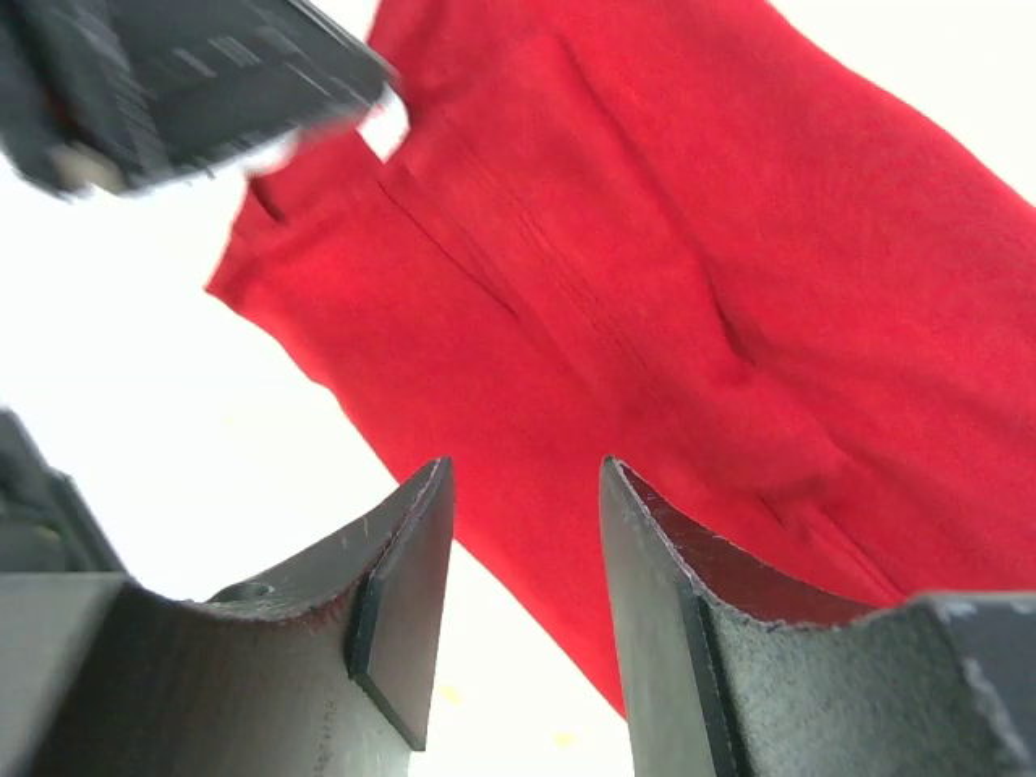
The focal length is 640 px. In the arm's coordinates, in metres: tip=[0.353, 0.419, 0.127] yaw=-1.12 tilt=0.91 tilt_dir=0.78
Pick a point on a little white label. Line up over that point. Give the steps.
Little white label: pixel (382, 128)
Where the gripper would land: (630, 437)
Gap right in the picture ≈ -0.111 m
Gap up in the picture ≈ 0.134 m
Picture right, in the arm's axes = (cos(yaw), sin(yaw)) = (cos(-1.12), sin(-1.12)) = (0.436, -0.900)
Picture up, in the arm's axes = (-sin(yaw), cos(yaw)) = (0.900, 0.436)
Move = gap right · picture right + gap up · picture up = -0.111 · (0.436, -0.900) + 0.134 · (0.900, 0.436) = (0.072, 0.158) m
Goal = tip + move = (0.353, 0.419) + (0.072, 0.158) = (0.425, 0.577) m
Distance to move = √(0.072² + 0.158²) = 0.174 m
Already lined up (within 0.02 m)? 0.174 ≥ 0.02, so no
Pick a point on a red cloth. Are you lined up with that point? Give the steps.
Red cloth: pixel (653, 238)
Where the gripper would land: (630, 437)
Gap right in the picture ≈ 0.010 m
Gap up in the picture ≈ 0.075 m
Picture right, in the arm's axes = (cos(yaw), sin(yaw)) = (cos(-1.12), sin(-1.12)) = (0.436, -0.900)
Picture up, in the arm's axes = (-sin(yaw), cos(yaw)) = (0.900, 0.436)
Move = gap right · picture right + gap up · picture up = 0.010 · (0.436, -0.900) + 0.075 · (0.900, 0.436) = (0.072, 0.024) m
Goal = tip + move = (0.353, 0.419) + (0.072, 0.024) = (0.425, 0.443) m
Distance to move = √(0.072² + 0.024²) = 0.076 m
Lined up (within 0.02 m)? 0.076 ≥ 0.02, so no
